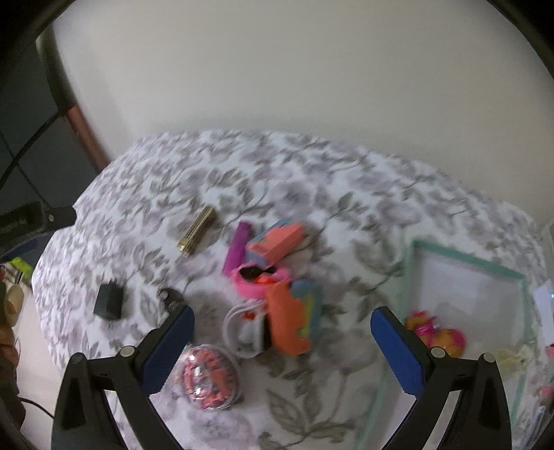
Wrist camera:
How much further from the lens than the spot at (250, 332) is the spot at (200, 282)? 2.0 in
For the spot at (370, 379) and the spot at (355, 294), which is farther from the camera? the spot at (355, 294)
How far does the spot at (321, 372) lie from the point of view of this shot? 7.0 in
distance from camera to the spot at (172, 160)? 16.9 in
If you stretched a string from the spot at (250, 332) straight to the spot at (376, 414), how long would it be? 6.1 in
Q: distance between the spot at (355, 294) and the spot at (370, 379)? 3.7 in
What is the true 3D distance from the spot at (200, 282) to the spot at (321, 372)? 6.8 in
